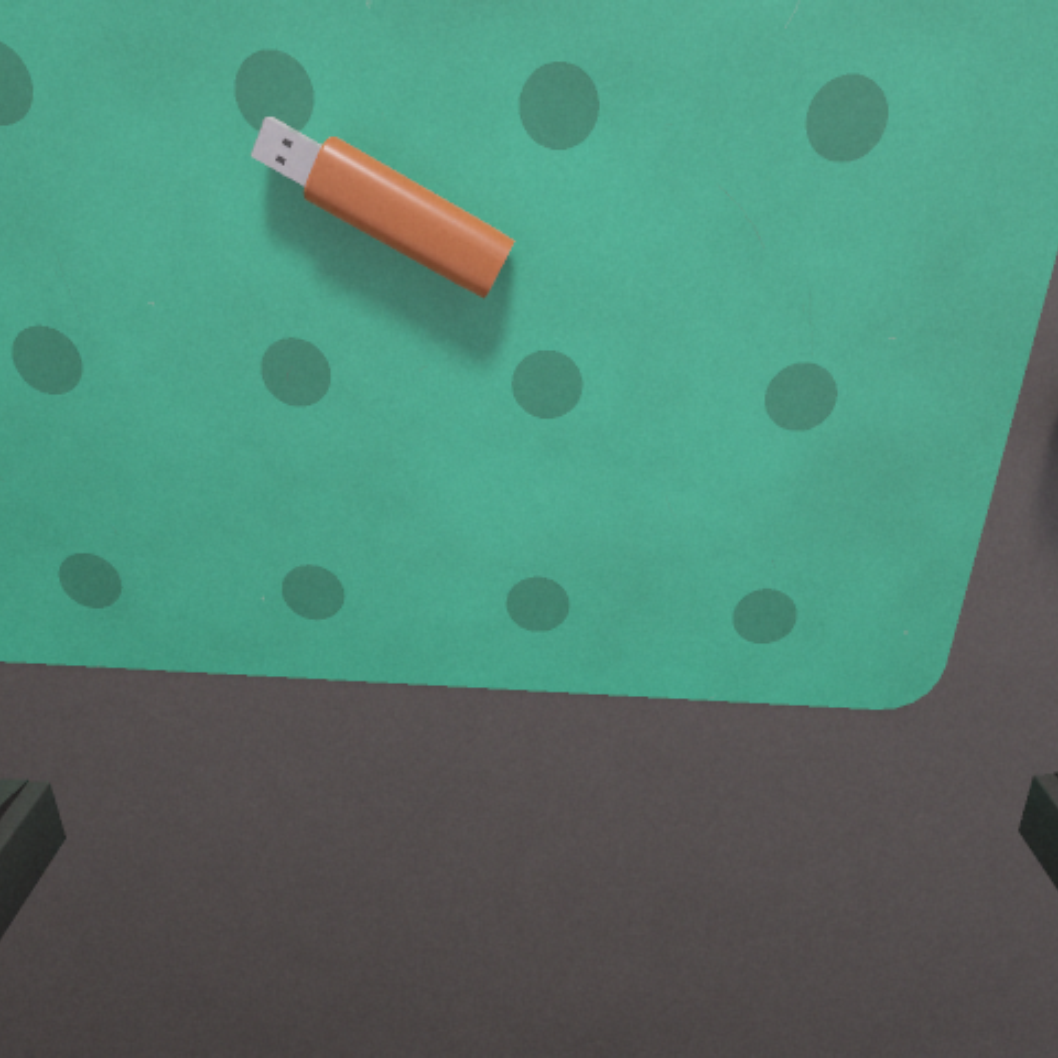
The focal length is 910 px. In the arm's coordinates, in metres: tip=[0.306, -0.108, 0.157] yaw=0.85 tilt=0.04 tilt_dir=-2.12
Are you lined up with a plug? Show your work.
Plug: at (386, 206)
Where the gripper would land: (563, 426)
Offset right in the image ≈ -0.035 m
Offset up in the image ≈ 0.049 m
Image right, in the arm's axes = (cos(yaw), sin(yaw)) = (cos(0.85), sin(0.85)) = (0.660, 0.751)
Image up, in the arm's axes = (-sin(yaw), cos(yaw)) = (-0.751, 0.660)
Move = offset right × image right + offset up × image up = -0.035 × (0.660, 0.751) + 0.049 × (-0.751, 0.660) = (-0.060, 0.006) m
New position = tip + move = (0.306, -0.108) + (-0.060, 0.006) = (0.246, -0.102) m
Length of the move = √((-0.060)² + 0.006²) = 0.060 m
Lined up (within 0.02 m)? 0.060 ≥ 0.02, so no
